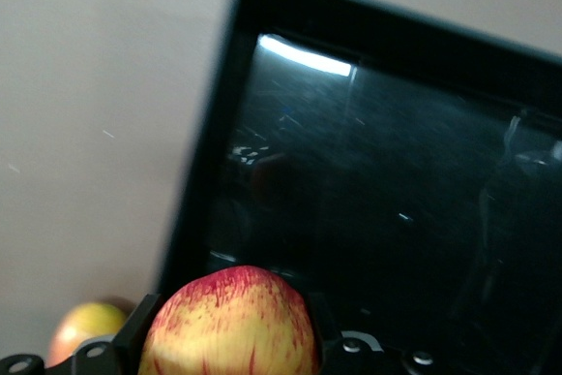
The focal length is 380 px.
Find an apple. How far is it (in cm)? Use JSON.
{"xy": [231, 334], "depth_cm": 11.2}
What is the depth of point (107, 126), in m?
0.303
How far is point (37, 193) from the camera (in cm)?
31.8
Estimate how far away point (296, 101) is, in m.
0.289
